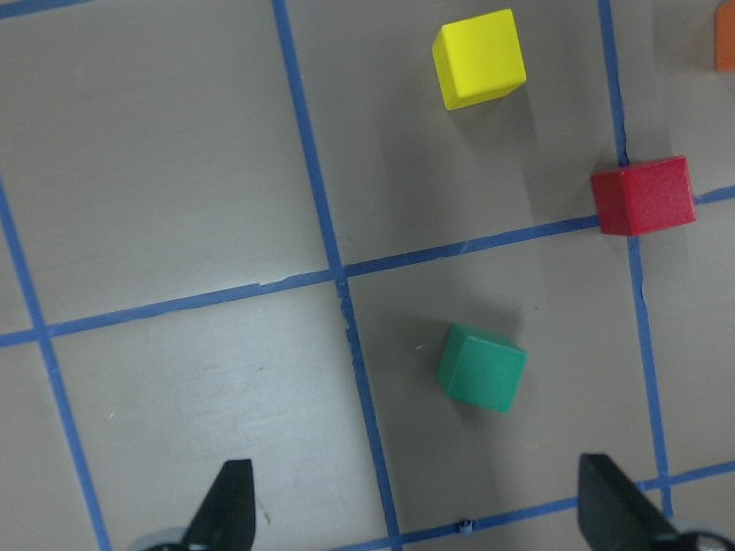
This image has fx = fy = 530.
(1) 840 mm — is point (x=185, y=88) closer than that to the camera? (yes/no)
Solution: yes
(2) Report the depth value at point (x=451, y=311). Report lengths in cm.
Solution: 43.5 cm.
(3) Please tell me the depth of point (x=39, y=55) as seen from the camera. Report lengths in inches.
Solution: About 15.5 in.
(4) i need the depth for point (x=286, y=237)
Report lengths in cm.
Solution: 42.0 cm or so.
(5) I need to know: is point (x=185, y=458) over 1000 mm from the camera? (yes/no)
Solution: no
